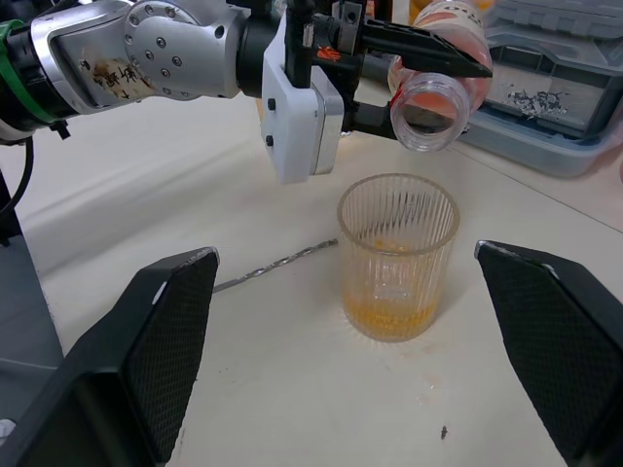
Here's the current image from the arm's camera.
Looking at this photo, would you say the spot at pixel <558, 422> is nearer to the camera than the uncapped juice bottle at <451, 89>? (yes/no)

Yes

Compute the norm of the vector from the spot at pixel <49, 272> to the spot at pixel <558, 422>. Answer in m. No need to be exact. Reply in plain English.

0.36 m

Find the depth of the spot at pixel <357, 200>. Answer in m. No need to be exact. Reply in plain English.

Around 0.24 m.

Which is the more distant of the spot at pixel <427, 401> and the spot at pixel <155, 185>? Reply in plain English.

The farther one is the spot at pixel <155, 185>.

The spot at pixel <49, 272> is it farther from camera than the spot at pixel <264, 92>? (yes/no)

Yes

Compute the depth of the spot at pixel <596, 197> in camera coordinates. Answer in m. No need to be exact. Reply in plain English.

I'd estimate 0.33 m.

